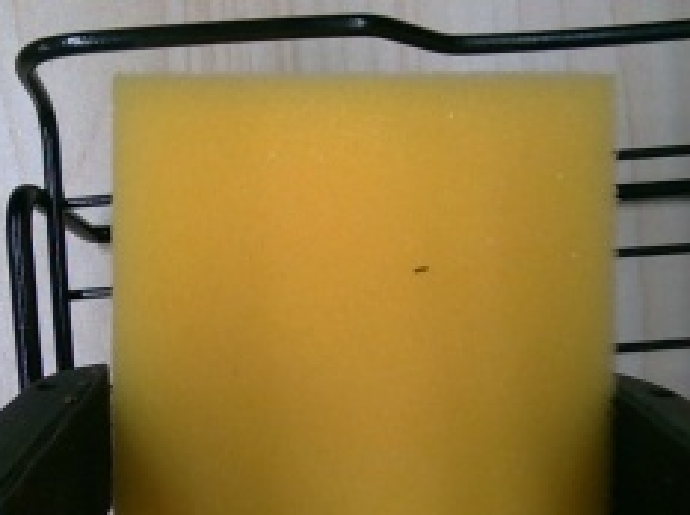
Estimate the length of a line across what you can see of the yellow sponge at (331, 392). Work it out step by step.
Actual span ≈ 6.0 cm
Edge pixels: (114, 392), (608, 392)
Span in the image = 608 - 114 = 494 px
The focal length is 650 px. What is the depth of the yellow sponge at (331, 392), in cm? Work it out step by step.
Depth = focal length · actual span / span in the image = 650 · 6.0 / 494 = 7.9 cm
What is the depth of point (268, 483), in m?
0.073
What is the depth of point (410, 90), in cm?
7.2
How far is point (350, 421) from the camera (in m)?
0.073
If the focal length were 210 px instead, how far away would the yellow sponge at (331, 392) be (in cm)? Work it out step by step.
Depth = focal length · actual span / span in the image = 210 · 6.0 / 494 = 2.6 cm
